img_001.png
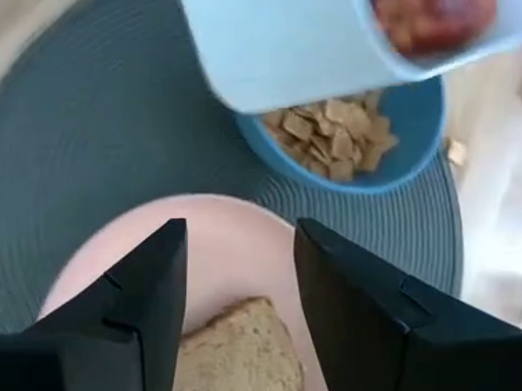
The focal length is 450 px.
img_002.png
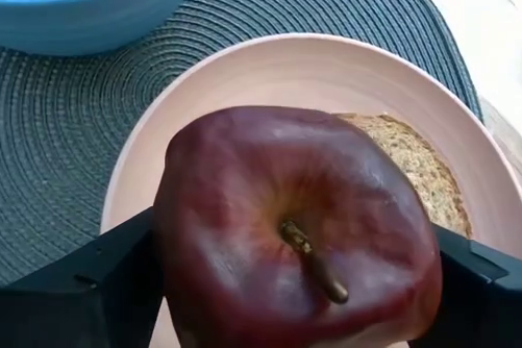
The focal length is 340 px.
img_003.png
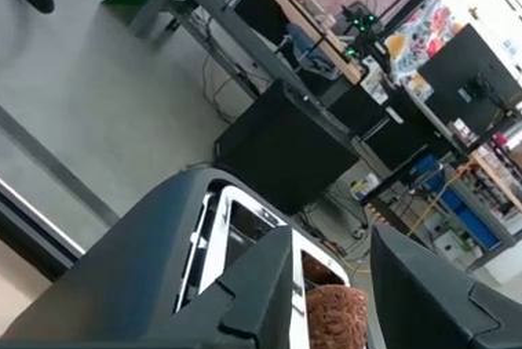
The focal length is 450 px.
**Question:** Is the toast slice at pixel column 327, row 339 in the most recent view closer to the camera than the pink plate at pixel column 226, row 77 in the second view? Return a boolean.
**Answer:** false

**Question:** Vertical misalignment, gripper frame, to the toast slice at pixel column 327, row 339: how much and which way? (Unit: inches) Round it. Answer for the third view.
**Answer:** down 3 in

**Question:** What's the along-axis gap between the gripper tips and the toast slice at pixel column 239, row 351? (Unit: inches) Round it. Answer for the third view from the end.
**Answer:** 5 in

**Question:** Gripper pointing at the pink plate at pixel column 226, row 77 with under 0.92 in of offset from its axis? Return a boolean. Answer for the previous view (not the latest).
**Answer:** false

